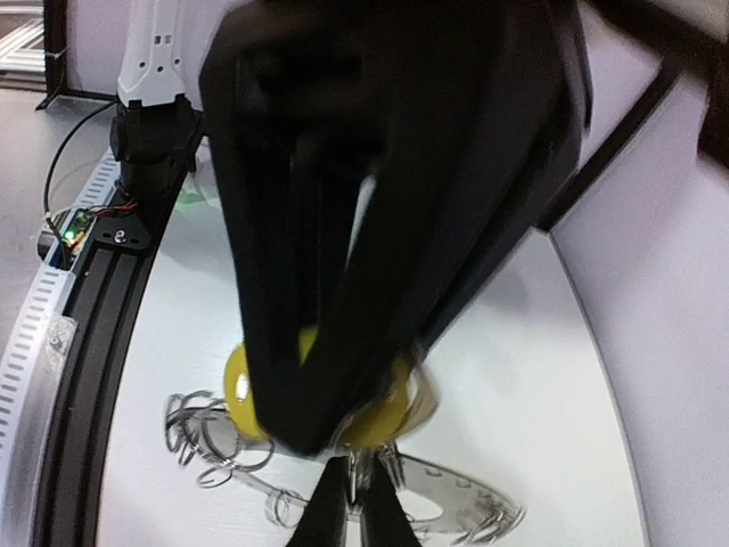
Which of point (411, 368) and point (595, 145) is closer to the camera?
point (411, 368)

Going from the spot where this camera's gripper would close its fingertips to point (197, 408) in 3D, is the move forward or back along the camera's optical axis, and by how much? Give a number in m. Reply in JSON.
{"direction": "forward", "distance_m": 0.224}

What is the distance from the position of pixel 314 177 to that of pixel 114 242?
1.294ft

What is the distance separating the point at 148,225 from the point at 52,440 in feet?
0.843

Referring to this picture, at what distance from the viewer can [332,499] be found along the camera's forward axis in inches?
2.78

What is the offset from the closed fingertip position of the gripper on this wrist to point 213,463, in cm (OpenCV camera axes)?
(-12.2, 11.1, 20.0)

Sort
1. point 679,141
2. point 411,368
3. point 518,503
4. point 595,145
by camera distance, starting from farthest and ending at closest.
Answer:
point 595,145
point 679,141
point 518,503
point 411,368

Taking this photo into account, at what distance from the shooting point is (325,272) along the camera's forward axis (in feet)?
0.256

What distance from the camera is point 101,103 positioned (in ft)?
1.667

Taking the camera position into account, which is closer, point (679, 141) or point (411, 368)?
point (411, 368)

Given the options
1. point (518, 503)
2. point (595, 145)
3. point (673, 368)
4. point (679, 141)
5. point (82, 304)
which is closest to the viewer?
point (82, 304)

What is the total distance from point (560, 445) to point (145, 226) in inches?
23.41

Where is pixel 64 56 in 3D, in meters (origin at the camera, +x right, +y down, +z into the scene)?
(-0.470, -0.353, 0.441)

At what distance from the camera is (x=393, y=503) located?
0.070m

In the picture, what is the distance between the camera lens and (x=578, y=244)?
72.8cm

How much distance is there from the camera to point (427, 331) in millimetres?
62

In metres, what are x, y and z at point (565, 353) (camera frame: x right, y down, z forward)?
(0.340, 0.128, 0.557)

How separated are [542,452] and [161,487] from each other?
0.436 meters

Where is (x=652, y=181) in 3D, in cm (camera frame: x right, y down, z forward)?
(56.4, -17.5, 57.6)

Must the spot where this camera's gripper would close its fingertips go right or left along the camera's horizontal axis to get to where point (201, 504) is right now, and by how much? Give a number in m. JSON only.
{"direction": "left", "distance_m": 0.128}

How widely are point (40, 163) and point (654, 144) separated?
3.396 ft

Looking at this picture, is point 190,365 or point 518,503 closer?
point 190,365

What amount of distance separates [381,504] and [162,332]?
0.338 metres

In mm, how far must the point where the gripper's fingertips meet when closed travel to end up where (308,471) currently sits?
264

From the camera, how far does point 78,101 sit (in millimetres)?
488

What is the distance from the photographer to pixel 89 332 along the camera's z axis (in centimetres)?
31.3

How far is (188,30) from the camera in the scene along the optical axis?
29.4cm
